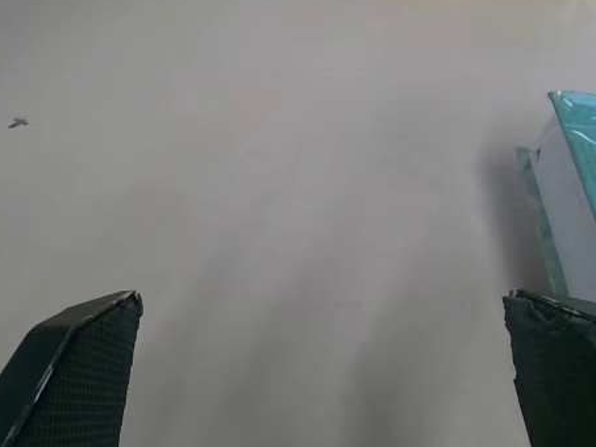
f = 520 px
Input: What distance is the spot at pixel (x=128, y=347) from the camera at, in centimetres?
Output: About 9.2 centimetres.
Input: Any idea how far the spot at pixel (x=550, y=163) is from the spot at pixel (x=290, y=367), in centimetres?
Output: About 14.1 centimetres.
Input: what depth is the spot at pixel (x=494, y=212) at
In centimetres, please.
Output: About 23.0 centimetres.
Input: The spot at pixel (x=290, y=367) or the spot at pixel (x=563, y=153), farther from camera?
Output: The spot at pixel (x=563, y=153).
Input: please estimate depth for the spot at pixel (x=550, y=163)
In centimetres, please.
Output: About 22.1 centimetres.
